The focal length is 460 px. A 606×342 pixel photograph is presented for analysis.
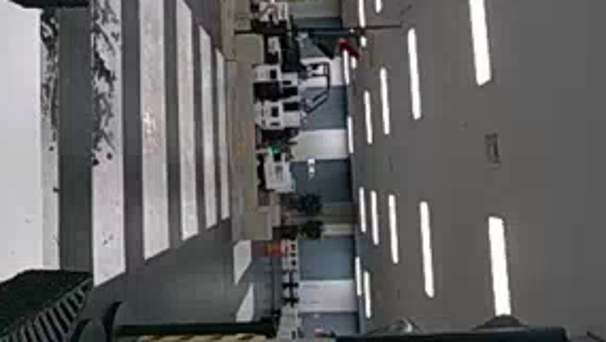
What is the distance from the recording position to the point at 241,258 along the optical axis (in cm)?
740.0

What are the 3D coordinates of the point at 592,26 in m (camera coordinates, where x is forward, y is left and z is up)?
(2.627, -1.590, 0.804)

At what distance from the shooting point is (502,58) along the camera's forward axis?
3746 mm

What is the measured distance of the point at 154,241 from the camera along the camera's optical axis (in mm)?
3255

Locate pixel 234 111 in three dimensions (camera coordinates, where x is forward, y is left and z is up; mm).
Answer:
(6970, 1050, 915)

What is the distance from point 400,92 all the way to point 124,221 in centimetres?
563.5

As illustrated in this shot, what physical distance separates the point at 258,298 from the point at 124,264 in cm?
712.5

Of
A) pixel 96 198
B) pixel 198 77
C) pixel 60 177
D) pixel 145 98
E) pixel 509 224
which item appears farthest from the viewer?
pixel 198 77

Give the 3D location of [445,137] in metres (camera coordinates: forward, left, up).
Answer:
(5.376, -1.599, 0.396)

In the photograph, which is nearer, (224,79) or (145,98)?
(145,98)

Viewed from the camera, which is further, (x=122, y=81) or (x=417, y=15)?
(x=417, y=15)

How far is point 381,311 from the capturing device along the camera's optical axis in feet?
34.00

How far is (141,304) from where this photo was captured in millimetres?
2973

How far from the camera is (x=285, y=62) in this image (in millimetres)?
10042

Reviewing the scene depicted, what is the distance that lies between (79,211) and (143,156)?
939 mm

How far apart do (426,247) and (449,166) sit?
1.50m

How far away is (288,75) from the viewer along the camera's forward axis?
10.03m

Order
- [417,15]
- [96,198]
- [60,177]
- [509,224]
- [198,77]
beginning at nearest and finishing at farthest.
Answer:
[60,177]
[96,198]
[509,224]
[198,77]
[417,15]

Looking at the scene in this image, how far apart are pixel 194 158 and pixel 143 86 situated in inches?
57.58

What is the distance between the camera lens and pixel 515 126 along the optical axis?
143.46 inches

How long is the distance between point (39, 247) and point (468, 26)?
452.3cm

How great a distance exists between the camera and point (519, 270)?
3.75 meters
